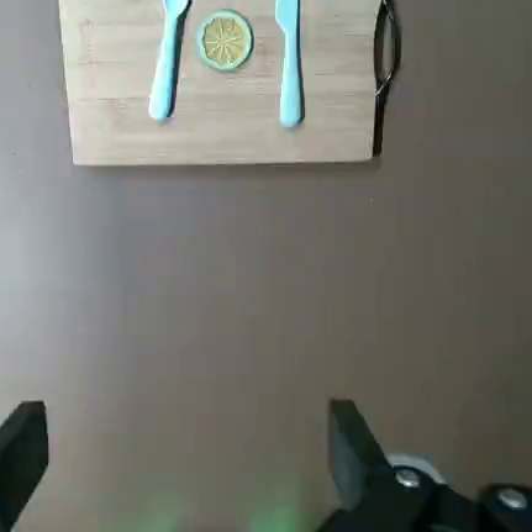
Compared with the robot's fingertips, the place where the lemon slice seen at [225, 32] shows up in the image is higher.
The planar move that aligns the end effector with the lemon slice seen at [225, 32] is 0.02 m right and 0.23 m up.
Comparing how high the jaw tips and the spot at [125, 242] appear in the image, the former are lower.
